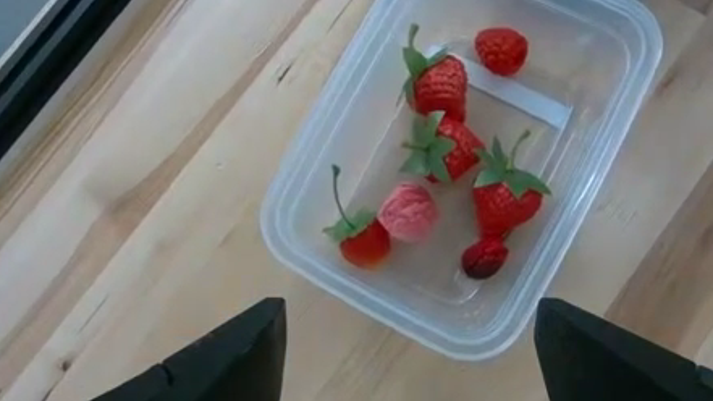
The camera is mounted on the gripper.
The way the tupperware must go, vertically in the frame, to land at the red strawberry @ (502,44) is up.
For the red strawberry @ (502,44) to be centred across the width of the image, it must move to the left.
